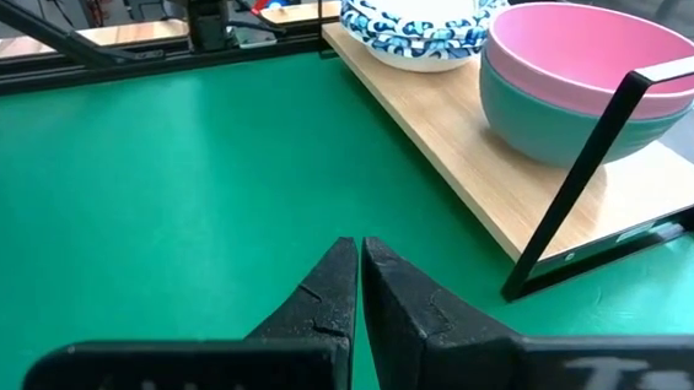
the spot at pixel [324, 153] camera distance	0.415 m
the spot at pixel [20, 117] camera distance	0.457 m
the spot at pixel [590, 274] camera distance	0.317 m
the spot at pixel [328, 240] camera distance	0.333 m
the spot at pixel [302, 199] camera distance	0.366 m
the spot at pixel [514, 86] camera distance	0.282 m
